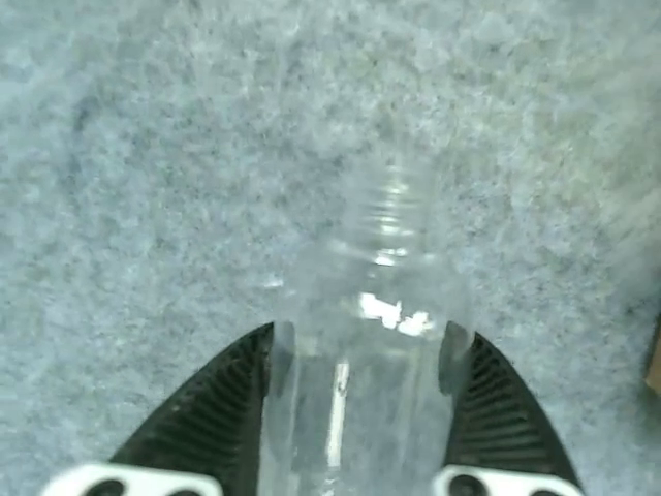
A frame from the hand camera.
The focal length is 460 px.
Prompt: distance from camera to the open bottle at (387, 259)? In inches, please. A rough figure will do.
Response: Maybe 5 in.

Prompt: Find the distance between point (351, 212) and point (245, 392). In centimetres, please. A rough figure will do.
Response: roughly 6 cm

